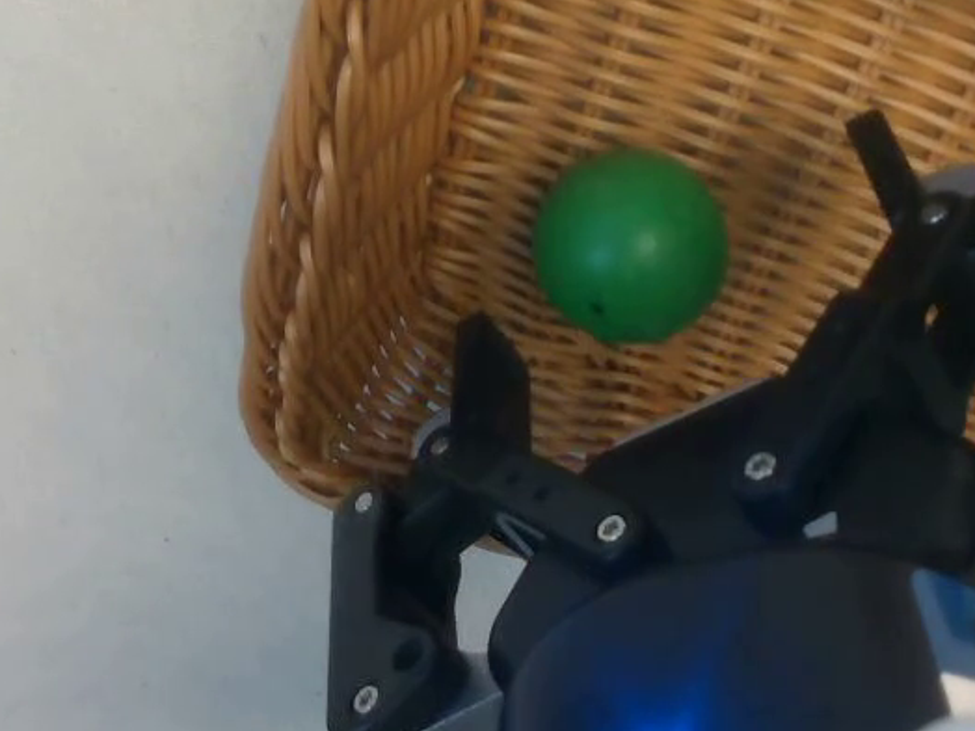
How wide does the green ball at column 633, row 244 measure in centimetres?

~4.5 centimeters.

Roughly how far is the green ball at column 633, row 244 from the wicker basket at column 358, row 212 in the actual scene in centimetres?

~6.0 centimeters.

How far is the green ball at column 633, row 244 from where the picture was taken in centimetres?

~24.8 centimeters.

